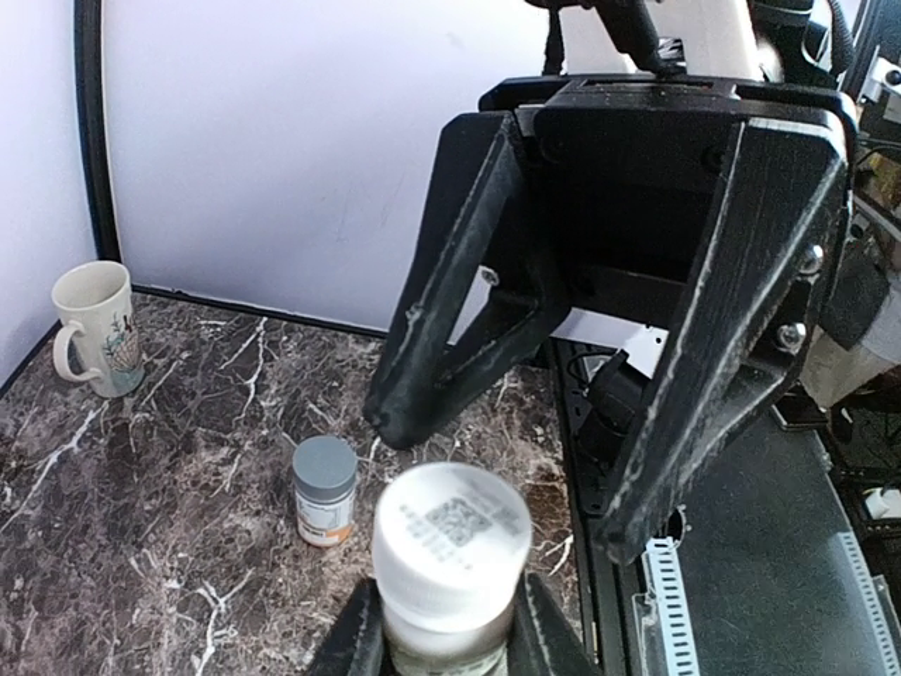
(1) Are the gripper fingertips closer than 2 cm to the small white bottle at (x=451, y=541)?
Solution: No.
